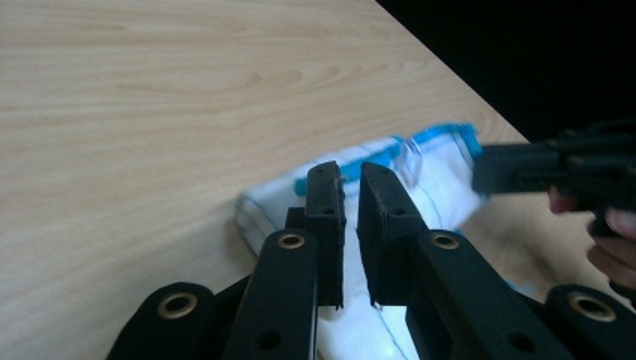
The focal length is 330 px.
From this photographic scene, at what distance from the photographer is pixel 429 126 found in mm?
321

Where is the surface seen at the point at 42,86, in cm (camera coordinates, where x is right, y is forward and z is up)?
(-14.3, 16.8, 4.9)

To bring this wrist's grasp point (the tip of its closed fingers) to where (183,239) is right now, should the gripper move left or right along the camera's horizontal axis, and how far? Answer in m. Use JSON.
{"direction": "left", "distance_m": 0.072}

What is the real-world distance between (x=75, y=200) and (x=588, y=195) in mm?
240

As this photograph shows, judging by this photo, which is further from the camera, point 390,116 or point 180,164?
point 390,116

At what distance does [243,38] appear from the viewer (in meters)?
0.278

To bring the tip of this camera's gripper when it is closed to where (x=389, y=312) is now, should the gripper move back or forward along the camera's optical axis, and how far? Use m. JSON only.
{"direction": "forward", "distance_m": 0.043}

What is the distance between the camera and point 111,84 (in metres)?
0.187

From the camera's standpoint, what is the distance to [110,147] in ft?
0.533

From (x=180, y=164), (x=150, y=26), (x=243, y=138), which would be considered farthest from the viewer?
(x=150, y=26)

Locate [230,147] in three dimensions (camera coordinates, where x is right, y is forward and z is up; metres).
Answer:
(-0.053, 0.195, 0.020)

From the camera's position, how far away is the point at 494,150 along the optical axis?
18.1 cm

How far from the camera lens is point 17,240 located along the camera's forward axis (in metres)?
0.123

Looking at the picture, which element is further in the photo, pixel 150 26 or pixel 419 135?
pixel 150 26

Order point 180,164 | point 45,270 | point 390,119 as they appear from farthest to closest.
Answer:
point 390,119
point 180,164
point 45,270

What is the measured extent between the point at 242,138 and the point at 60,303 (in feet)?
0.399

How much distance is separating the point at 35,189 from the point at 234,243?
8.6 cm

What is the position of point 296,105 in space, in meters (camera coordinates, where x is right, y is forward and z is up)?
(-0.017, 0.249, 0.057)

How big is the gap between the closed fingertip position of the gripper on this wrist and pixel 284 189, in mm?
49

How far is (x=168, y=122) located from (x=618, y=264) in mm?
287

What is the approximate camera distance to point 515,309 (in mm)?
49

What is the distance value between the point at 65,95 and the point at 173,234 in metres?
0.099

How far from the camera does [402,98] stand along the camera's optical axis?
0.336 metres

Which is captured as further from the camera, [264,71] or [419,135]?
[264,71]

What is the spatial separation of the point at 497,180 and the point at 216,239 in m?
0.152

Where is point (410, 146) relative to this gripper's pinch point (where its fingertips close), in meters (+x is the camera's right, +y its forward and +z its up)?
(0.038, 0.054, 0.025)

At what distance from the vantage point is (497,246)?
24.8cm
